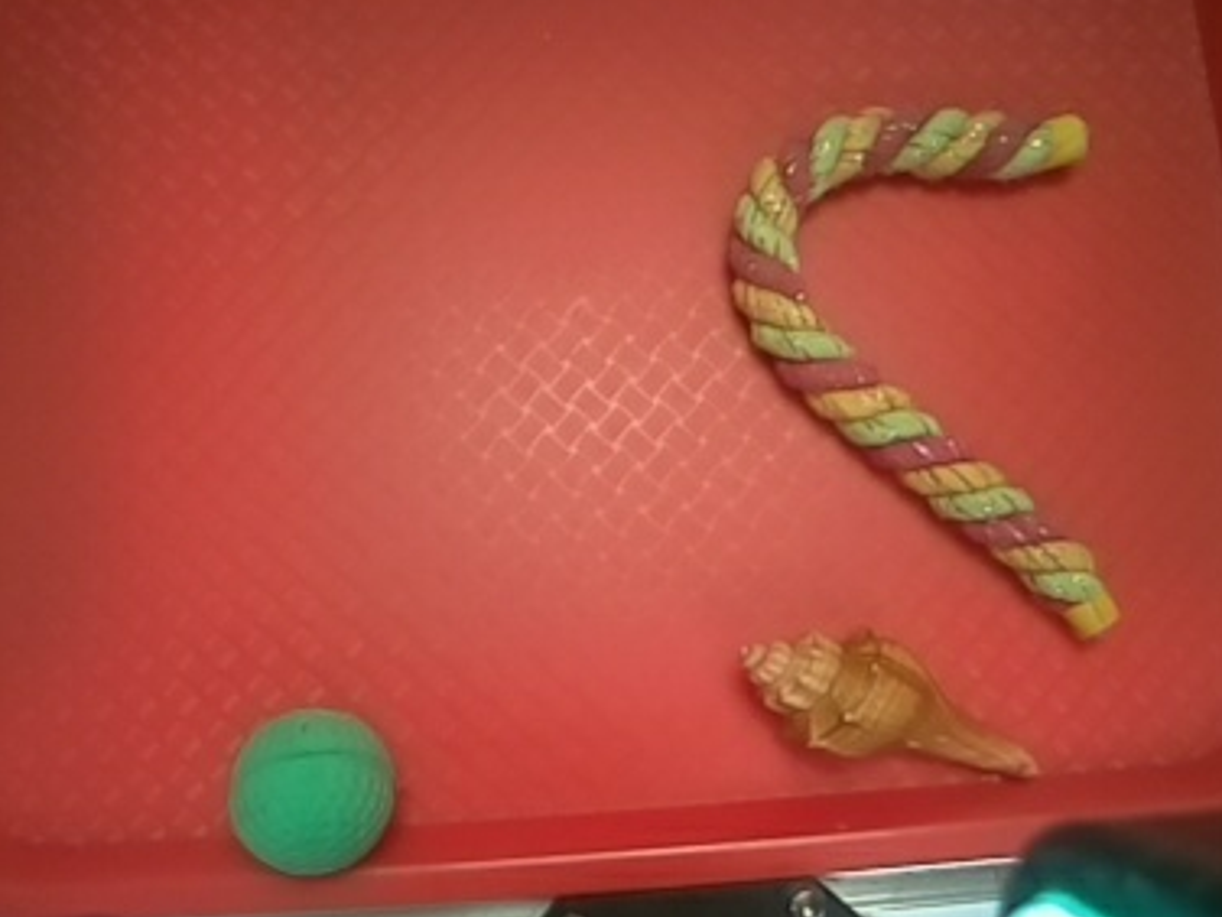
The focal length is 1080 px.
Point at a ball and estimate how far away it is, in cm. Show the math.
Position in the image: (313, 791)
Edges: (312, 710), (312, 876)
Size in the image = 876 - 710 = 166 px
Actual size ≈ 3.8 cm
Distance from the camera = focal length * actual size / size in the image = 1080 * 3.8 / 166 = 24.7 cm
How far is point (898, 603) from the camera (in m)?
0.273
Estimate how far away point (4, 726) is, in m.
0.270
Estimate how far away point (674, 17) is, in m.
0.281
